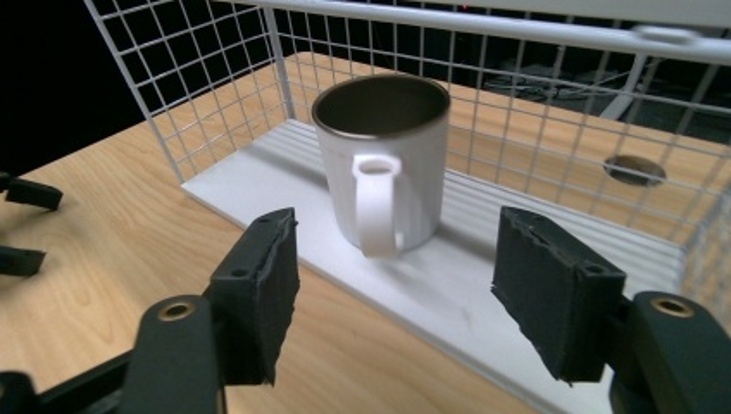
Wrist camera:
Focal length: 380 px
[request] Do you know how wide the mug is, in meters?
[reply] 0.075 metres
[request] In this picture, how far from the camera is the white handle, in meters?
[reply] 0.210 metres
